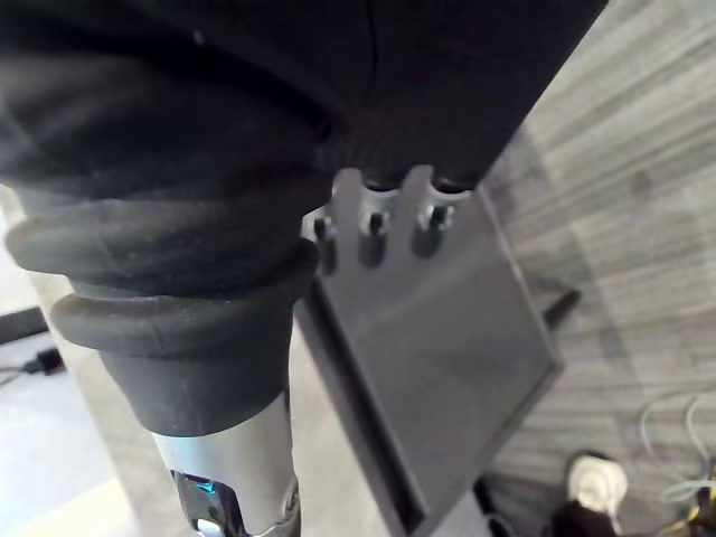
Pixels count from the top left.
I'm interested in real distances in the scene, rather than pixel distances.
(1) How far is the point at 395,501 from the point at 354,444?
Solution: Around 6.7 centimeters, point to point.
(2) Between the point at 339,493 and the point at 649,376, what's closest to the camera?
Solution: It looks like the point at 339,493 is nearer.
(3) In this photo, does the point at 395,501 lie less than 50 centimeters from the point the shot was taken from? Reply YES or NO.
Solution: YES
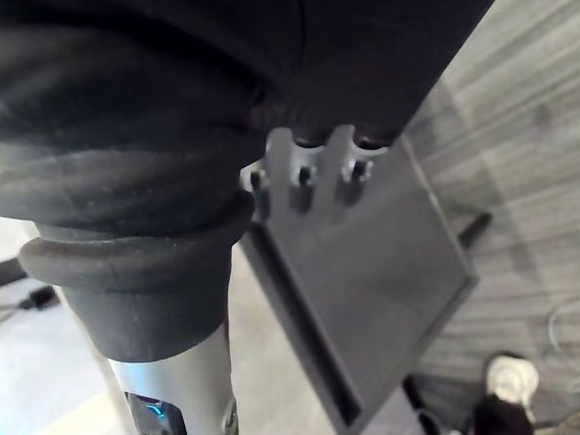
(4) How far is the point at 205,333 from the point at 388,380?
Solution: Around 35.8 centimeters, point to point.
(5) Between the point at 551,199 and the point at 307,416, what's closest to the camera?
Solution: It looks like the point at 307,416 is nearer.
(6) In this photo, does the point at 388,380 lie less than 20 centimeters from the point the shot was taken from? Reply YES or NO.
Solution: NO
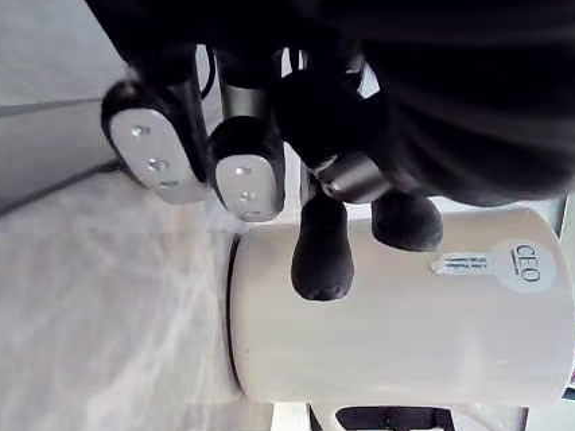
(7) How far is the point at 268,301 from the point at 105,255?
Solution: Around 9.1 centimeters, point to point.
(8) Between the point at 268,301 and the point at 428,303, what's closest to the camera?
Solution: It looks like the point at 428,303 is nearer.
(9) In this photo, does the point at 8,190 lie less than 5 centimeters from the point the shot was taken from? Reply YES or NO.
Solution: NO
